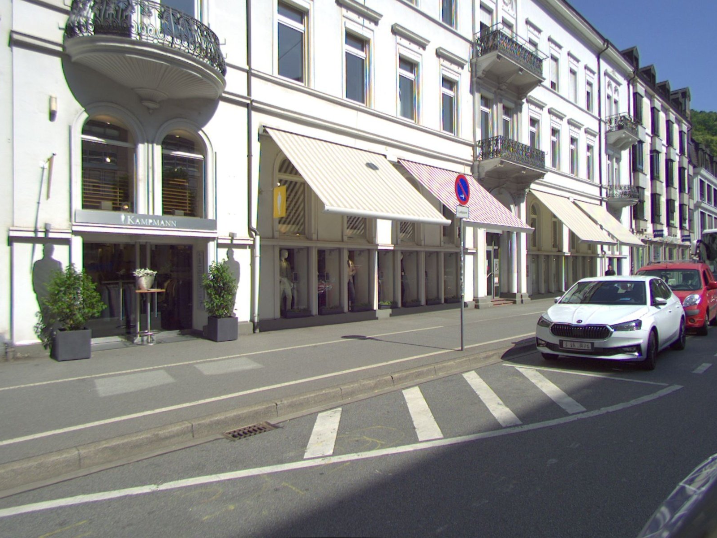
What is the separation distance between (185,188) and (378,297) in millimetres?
6631

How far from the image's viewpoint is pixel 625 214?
3008 cm

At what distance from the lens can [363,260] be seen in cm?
1414

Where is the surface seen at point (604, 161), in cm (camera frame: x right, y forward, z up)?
(1485, 2764, 627)

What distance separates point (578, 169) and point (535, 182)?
573 cm

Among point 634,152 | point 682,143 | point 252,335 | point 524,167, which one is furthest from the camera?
point 682,143

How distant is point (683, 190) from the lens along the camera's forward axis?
4144 cm

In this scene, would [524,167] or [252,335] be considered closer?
[252,335]

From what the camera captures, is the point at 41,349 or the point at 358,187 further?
the point at 358,187

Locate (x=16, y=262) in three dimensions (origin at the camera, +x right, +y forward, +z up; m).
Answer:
(-6.01, 7.52, 0.10)

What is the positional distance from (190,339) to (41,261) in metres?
3.26

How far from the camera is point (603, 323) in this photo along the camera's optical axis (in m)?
7.17

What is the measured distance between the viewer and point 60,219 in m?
7.97

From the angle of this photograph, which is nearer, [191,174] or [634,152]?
[191,174]

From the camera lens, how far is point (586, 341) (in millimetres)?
7294

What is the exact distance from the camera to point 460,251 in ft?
56.4

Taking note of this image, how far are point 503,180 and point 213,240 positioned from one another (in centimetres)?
1326

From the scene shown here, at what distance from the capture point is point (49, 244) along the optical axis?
7.79 meters

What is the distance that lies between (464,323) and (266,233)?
593 centimetres

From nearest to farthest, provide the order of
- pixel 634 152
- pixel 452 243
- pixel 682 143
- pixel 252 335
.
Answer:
pixel 252 335
pixel 452 243
pixel 634 152
pixel 682 143

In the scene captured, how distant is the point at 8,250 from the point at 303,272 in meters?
6.78

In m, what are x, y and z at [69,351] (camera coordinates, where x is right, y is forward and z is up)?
(-4.96, 7.39, -1.36)

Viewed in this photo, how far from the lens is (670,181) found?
135 feet
